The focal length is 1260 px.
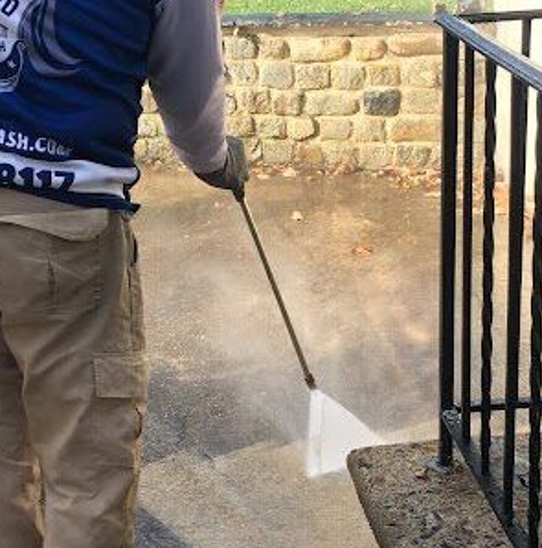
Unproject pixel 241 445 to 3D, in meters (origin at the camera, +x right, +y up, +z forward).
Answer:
(-0.09, -0.54, 3.95)

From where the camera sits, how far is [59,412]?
234cm

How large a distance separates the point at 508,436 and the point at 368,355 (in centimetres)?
240

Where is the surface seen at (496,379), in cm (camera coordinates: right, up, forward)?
(79, -37, 446)

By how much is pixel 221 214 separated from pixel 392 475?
3.82m

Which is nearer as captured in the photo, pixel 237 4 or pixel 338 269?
pixel 338 269

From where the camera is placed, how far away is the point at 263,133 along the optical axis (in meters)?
7.25

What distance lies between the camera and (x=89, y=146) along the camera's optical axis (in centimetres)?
217

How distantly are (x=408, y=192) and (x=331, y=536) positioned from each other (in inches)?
143

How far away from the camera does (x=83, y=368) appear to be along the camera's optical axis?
2.29 m

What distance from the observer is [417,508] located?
255 centimetres

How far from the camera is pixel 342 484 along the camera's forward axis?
3687 millimetres

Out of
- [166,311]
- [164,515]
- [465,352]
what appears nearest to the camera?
[465,352]

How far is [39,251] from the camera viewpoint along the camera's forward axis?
7.18ft

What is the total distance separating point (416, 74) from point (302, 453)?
3533mm

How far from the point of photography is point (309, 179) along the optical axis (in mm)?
7090

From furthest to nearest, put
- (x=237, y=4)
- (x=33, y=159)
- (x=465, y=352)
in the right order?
(x=237, y=4) > (x=465, y=352) > (x=33, y=159)

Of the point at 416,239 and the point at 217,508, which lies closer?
the point at 217,508

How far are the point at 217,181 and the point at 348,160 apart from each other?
4.53m

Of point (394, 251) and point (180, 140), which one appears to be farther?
point (394, 251)

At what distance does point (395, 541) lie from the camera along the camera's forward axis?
8.04 feet

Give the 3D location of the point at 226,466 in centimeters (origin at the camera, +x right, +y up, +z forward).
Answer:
(-13, -58, 382)

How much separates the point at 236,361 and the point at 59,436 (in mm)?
2281
